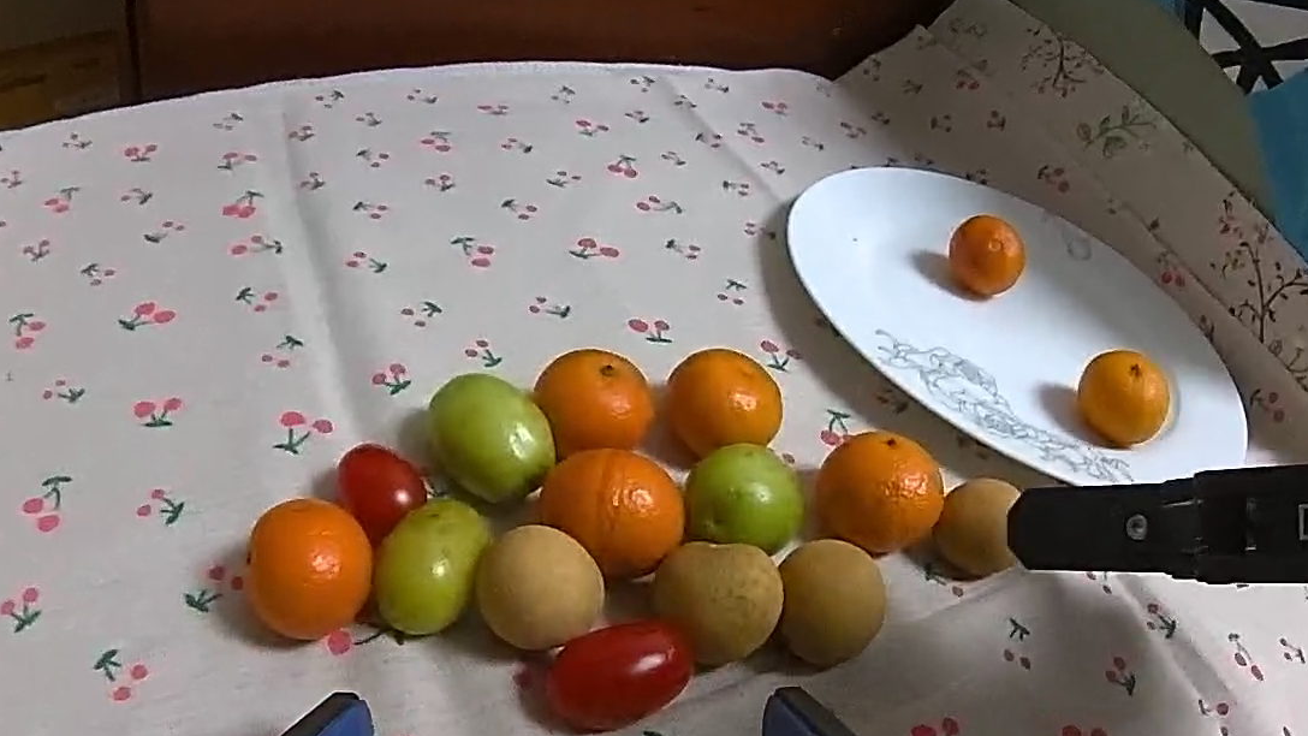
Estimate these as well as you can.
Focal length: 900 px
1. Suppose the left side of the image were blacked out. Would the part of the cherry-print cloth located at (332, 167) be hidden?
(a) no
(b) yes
b
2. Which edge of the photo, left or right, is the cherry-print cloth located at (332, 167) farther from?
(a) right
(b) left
a
